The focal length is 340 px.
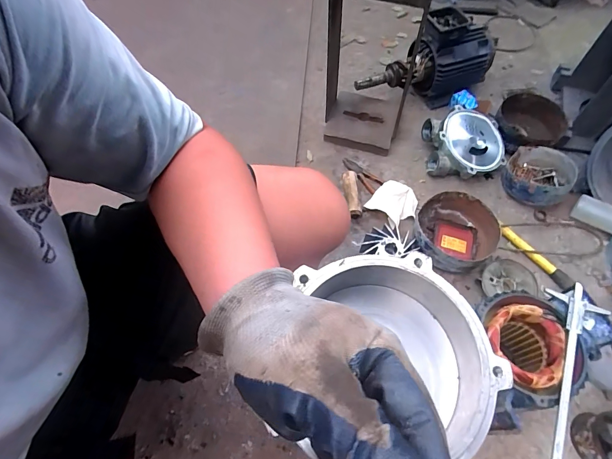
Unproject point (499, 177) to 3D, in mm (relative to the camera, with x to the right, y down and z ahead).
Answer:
(563, -151, 965)

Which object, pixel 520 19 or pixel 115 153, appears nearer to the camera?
pixel 115 153

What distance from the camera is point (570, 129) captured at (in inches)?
37.78

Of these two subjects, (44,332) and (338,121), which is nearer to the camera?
(44,332)

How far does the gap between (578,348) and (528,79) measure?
3.357 ft

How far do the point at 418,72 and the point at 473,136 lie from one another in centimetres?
25.2

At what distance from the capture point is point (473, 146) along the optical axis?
92.0 cm

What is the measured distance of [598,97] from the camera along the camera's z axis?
2.936 ft

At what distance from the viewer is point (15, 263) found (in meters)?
0.248

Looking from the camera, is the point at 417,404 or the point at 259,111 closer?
the point at 417,404

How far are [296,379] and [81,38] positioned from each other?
0.822ft

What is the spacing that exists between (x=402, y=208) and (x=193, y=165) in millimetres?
692

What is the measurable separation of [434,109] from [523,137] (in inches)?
11.14

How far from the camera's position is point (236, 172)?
0.320 meters

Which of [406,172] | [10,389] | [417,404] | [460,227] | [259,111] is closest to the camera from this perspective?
[417,404]

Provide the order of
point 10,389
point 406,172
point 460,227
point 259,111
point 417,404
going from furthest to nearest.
point 259,111
point 406,172
point 460,227
point 10,389
point 417,404

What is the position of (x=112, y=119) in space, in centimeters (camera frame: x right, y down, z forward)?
(-14.6, -8.3, 26.9)

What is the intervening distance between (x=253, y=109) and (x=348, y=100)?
35.0 centimetres

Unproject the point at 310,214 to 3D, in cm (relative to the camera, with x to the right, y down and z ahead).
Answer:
(0.8, -2.0, 45.1)

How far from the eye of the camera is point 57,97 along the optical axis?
0.761ft

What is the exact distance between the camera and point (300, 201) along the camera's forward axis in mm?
447

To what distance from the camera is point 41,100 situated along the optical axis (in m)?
0.227

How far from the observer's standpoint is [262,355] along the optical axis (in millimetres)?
175
